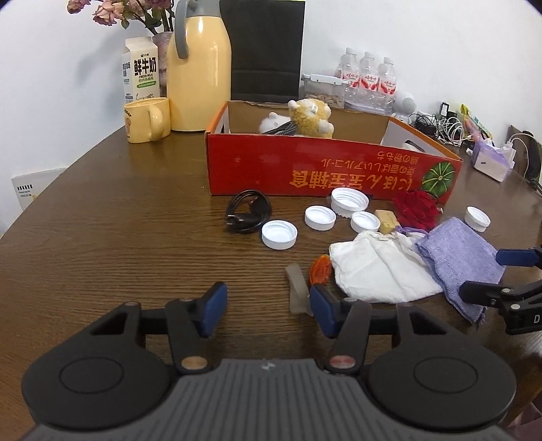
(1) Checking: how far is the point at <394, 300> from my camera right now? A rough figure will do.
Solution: 16 centimeters.
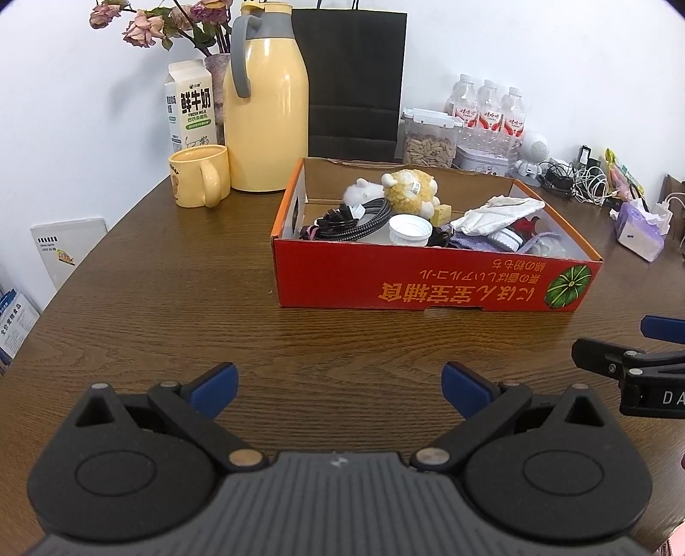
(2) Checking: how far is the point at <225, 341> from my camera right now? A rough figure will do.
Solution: 25 centimeters.
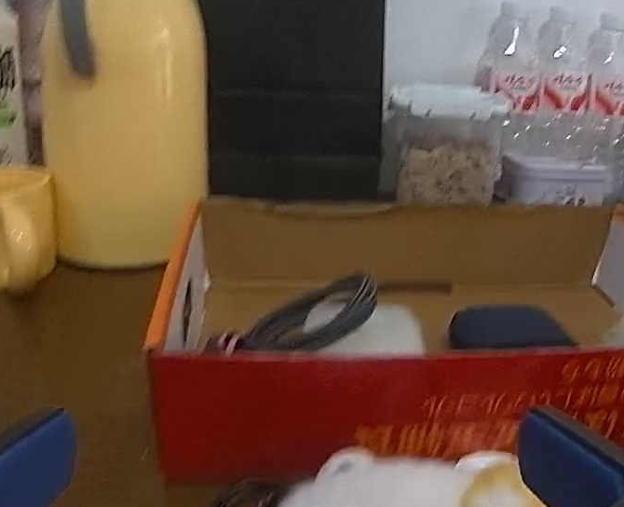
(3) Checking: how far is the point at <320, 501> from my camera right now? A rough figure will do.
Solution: 23 centimeters.
